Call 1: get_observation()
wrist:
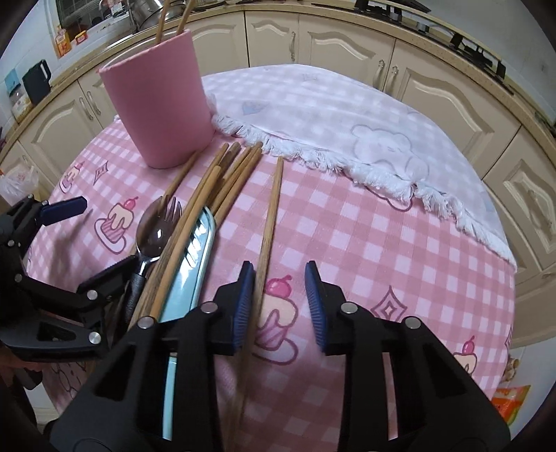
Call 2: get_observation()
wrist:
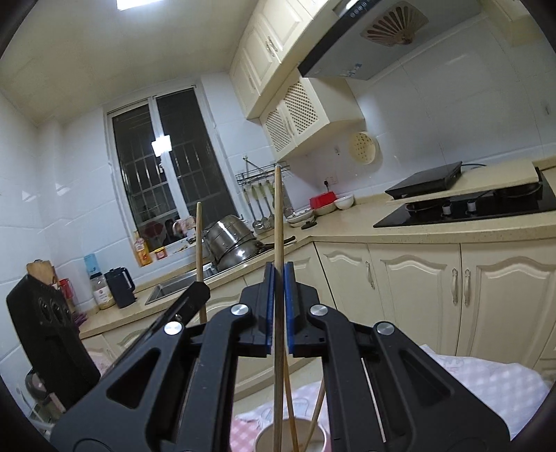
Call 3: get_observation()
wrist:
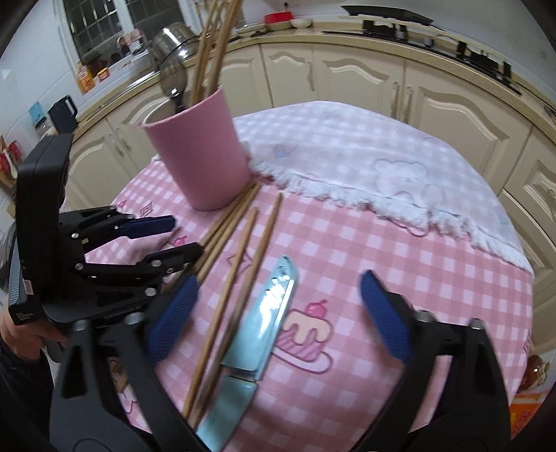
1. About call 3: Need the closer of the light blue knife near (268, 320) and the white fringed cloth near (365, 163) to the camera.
Looks like the light blue knife.
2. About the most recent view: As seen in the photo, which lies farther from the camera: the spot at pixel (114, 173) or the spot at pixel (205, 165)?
The spot at pixel (114, 173) is more distant.
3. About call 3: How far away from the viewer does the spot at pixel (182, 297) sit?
Somewhere near 3.4 inches.
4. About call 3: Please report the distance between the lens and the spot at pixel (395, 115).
Somewhere near 22.8 inches.
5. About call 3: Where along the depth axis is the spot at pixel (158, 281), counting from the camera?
4.9 inches or so.
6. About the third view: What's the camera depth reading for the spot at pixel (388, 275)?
It's about 5.7 inches away.
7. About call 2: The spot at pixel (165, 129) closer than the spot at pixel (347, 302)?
No.
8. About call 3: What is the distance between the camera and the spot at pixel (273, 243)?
Roughly 7.2 inches from the viewpoint.
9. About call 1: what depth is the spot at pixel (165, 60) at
Close to 4.0 inches.
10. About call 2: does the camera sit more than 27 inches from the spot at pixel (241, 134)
Yes.
